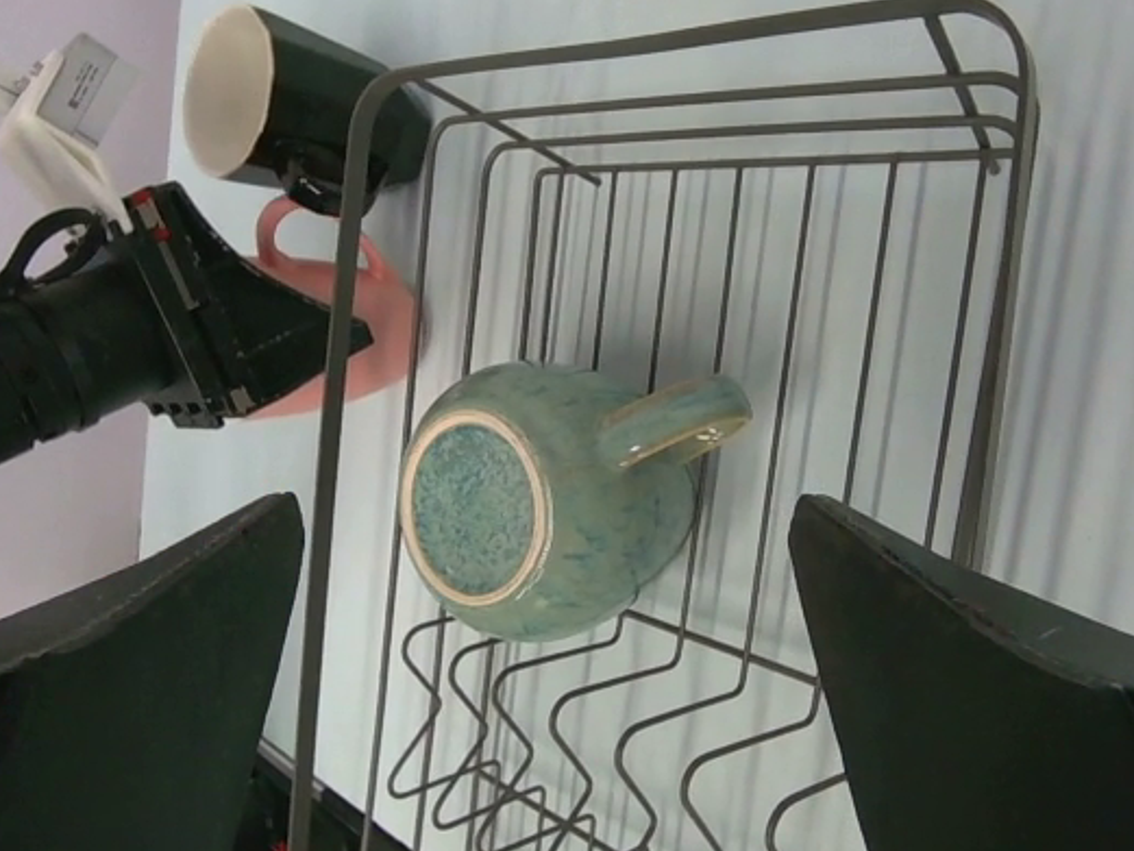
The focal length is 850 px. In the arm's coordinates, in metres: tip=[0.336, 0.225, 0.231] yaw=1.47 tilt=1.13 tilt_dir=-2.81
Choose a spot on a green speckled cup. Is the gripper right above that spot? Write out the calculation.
Green speckled cup: at (549, 484)
Where the gripper would land: (933, 490)
Error right in the image: about -0.091 m
Error up in the image: about 0.003 m
Image right, in the arm's axes = (cos(yaw), sin(yaw)) = (cos(1.47), sin(1.47)) = (0.101, 0.995)
Image up, in the arm's axes = (-sin(yaw), cos(yaw)) = (-0.995, 0.101)
Move = error right * image right + error up * image up = -0.091 * (0.101, 0.995) + 0.003 * (-0.995, 0.101) = (-0.012, -0.090) m
Target = tip + move = (0.336, 0.225) + (-0.012, -0.090) = (0.324, 0.135) m
Distance to move = sqrt((-0.012)^2 + (-0.090)^2) = 0.091 m
Lined up (within 0.02 m)? 0.091 >= 0.02, so no
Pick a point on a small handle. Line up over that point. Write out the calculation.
Small handle: at (688, 418)
Where the gripper would land: (933, 490)
Error right in the image: about -0.054 m
Error up in the image: about 0.025 m
Image right, in the arm's axes = (cos(yaw), sin(yaw)) = (cos(1.47), sin(1.47)) = (0.101, 0.995)
Image up, in the arm's axes = (-sin(yaw), cos(yaw)) = (-0.995, 0.101)
Move = error right * image right + error up * image up = -0.054 * (0.101, 0.995) + 0.025 * (-0.995, 0.101) = (-0.030, -0.051) m
Target = tip + move = (0.336, 0.225) + (-0.030, -0.051) = (0.306, 0.174) m
Distance to move = sqrt((-0.030)^2 + (-0.051)^2) = 0.059 m
Lined up to begin with (within 0.02 m)? 0.059 >= 0.02, so no
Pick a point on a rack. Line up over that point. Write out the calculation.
Rack: at (656, 212)
Where the gripper would land: (933, 490)
Error right in the image: about -0.113 m
Error up in the image: about 0.123 m
Image right, in the arm's axes = (cos(yaw), sin(yaw)) = (cos(1.47), sin(1.47)) = (0.101, 0.995)
Image up, in the arm's axes = (-sin(yaw), cos(yaw)) = (-0.995, 0.101)
Move = error right * image right + error up * image up = -0.113 * (0.101, 0.995) + 0.123 * (-0.995, 0.101) = (-0.134, -0.100) m
Target = tip + move = (0.336, 0.225) + (-0.134, -0.100) = (0.202, 0.125) m
Distance to move = sqrt((-0.134)^2 + (-0.100)^2) = 0.167 m
Lined up to begin with (within 0.02 m)? 0.167 >= 0.02, so no
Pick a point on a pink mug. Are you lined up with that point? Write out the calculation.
Pink mug: at (384, 301)
Where the gripper would land: (933, 490)
Error right in the image: about -0.257 m
Error up in the image: about 0.097 m
Image right, in the arm's axes = (cos(yaw), sin(yaw)) = (cos(1.47), sin(1.47)) = (0.101, 0.995)
Image up, in the arm's axes = (-sin(yaw), cos(yaw)) = (-0.995, 0.101)
Move = error right * image right + error up * image up = -0.257 * (0.101, 0.995) + 0.097 * (-0.995, 0.101) = (-0.122, -0.246) m
Target = tip + move = (0.336, 0.225) + (-0.122, -0.246) = (0.214, -0.021) m
Distance to move = sqrt((-0.122)^2 + (-0.246)^2) = 0.275 m
Lined up (within 0.02 m)? 0.275 >= 0.02, so no
